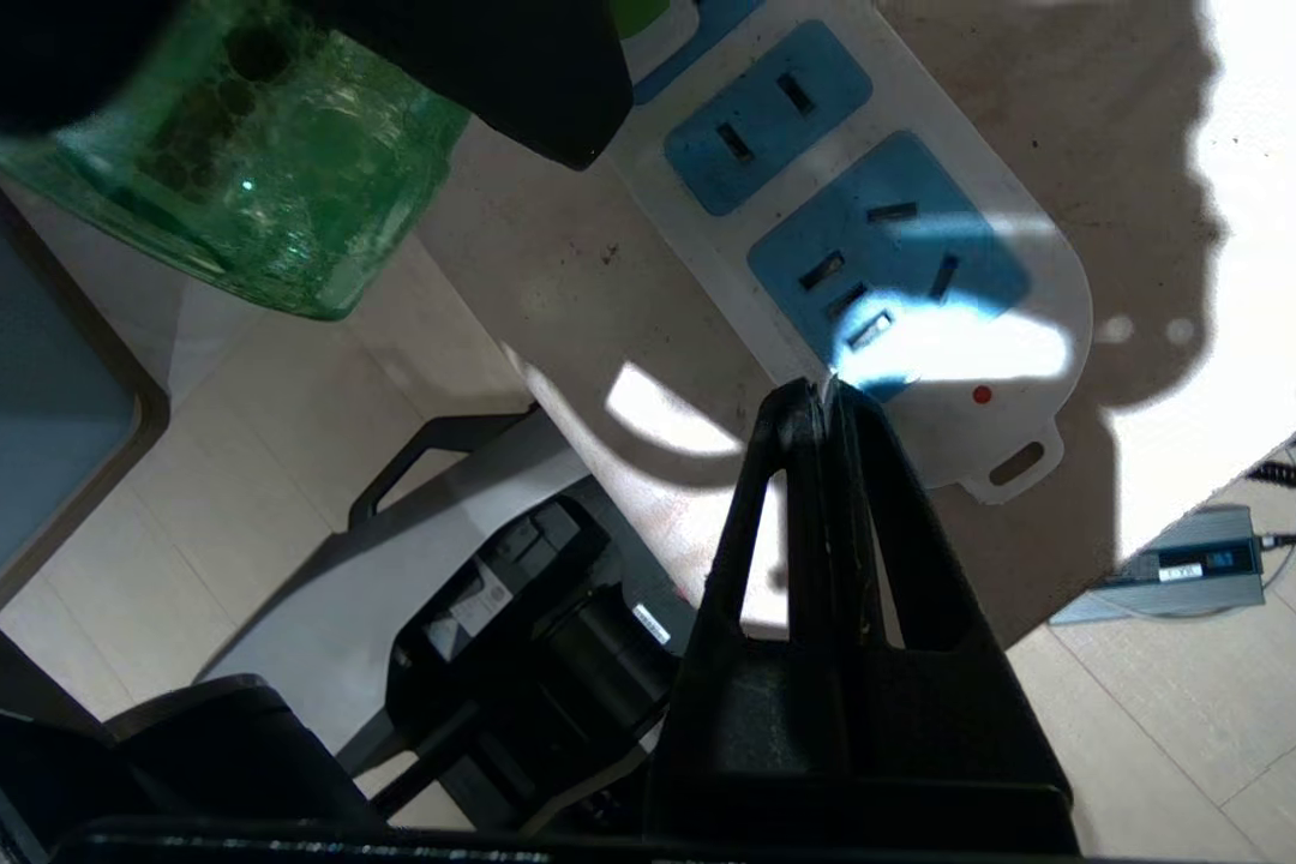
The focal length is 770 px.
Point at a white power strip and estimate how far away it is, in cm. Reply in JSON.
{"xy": [990, 367], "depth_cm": 14.6}
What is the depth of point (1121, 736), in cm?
84.1
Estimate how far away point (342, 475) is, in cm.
106.5
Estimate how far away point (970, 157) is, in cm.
14.4
